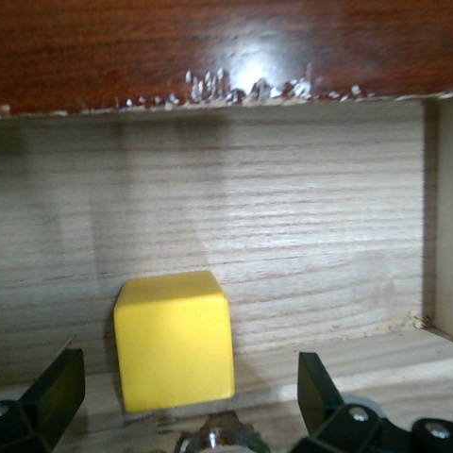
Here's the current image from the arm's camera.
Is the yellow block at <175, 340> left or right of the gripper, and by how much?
left 0.8 cm
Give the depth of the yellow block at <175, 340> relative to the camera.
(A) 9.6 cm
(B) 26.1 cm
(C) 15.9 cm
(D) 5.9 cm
C
